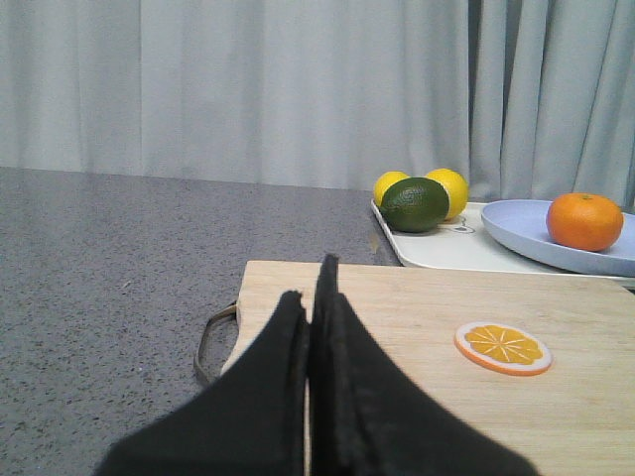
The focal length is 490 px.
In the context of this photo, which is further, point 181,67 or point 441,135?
point 441,135

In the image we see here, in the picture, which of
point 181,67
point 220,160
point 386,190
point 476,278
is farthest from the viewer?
point 220,160

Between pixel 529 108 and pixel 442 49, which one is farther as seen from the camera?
pixel 529 108

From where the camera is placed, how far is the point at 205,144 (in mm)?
753

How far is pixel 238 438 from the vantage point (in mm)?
60

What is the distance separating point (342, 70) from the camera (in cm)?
73.3

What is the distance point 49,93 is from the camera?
28.12 inches

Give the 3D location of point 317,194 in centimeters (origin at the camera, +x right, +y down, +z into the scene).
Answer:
(-0.2, -3.2, 74.1)

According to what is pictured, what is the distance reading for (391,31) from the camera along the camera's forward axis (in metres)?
0.719

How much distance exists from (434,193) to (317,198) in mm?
211

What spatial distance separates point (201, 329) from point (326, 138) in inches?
19.01

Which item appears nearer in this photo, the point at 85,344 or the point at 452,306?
the point at 85,344

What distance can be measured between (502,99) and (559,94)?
89 mm

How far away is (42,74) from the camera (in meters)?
0.706

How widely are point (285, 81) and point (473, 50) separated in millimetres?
288

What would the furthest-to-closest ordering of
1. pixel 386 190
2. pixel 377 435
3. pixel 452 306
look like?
pixel 386 190 > pixel 452 306 > pixel 377 435

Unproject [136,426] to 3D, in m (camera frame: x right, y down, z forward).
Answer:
(-0.090, 0.104, 0.242)

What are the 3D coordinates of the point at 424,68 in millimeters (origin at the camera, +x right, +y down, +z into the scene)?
(160, -222, 737)

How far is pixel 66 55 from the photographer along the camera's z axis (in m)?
0.700

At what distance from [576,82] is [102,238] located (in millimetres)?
713

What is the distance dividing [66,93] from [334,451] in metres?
0.771

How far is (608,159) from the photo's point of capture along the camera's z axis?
817 millimetres

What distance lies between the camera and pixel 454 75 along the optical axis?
735mm
